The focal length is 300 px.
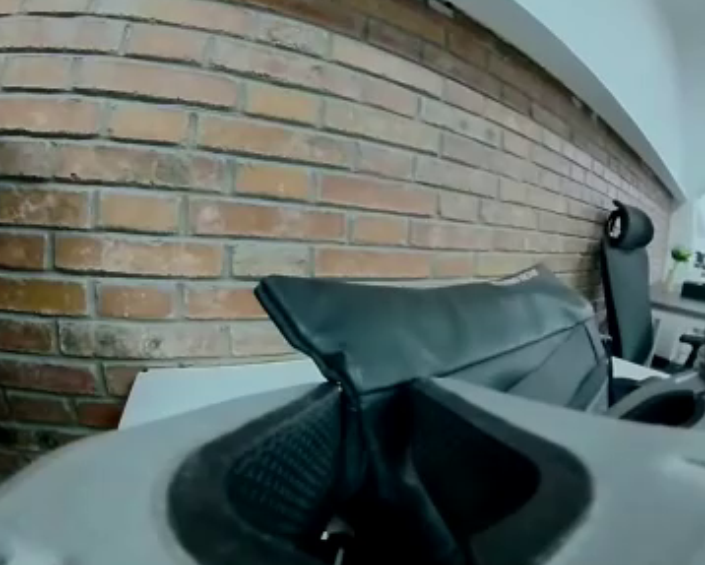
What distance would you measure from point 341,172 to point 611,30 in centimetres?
101.9

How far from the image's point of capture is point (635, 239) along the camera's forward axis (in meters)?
0.79

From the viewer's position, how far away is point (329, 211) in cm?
44.3

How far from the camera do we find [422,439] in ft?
0.31

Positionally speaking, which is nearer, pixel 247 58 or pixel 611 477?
pixel 611 477

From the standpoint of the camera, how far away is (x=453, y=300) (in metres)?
0.14

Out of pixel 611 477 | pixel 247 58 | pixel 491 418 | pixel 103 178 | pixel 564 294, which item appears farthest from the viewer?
pixel 247 58

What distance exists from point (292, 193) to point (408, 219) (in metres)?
0.21

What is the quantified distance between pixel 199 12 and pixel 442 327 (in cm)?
49.4

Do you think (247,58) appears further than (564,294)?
Yes

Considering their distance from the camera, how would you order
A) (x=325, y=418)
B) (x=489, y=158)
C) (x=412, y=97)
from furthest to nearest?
(x=489, y=158) → (x=412, y=97) → (x=325, y=418)

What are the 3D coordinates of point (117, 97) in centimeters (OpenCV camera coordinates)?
(-30.9, -22.4, 28.4)

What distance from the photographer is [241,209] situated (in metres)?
0.39

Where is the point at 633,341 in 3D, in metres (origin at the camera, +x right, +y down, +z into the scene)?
(0.970, 0.241, 0.791)

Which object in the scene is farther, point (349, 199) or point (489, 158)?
point (489, 158)

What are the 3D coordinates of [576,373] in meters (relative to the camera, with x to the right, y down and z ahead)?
(0.133, 0.059, 0.151)

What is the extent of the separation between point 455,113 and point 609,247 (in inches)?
28.11

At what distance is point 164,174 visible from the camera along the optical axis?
1.105 feet

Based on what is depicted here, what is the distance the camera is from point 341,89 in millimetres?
405

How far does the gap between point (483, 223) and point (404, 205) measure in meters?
0.21

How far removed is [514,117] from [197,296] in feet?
2.46

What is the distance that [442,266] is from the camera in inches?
22.16

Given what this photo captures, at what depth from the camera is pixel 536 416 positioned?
0.219 feet
